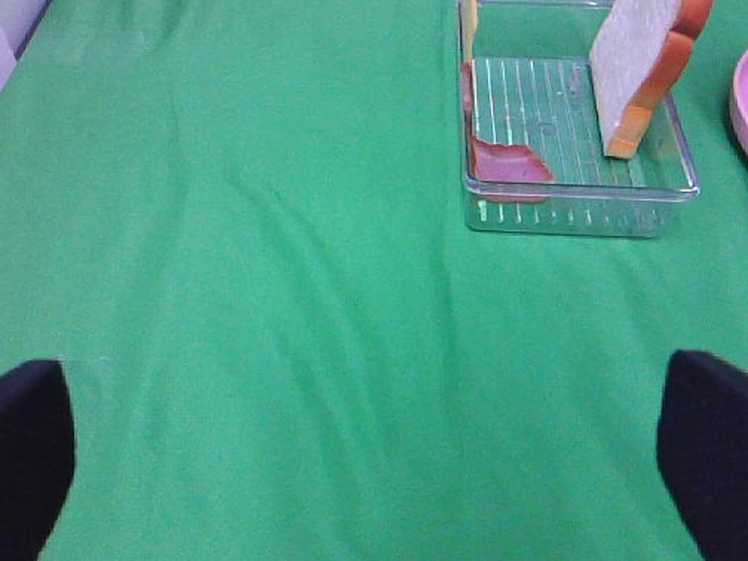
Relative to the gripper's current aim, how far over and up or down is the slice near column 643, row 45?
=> 0.179m right and 0.008m up
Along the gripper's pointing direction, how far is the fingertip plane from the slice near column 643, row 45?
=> 0.363m
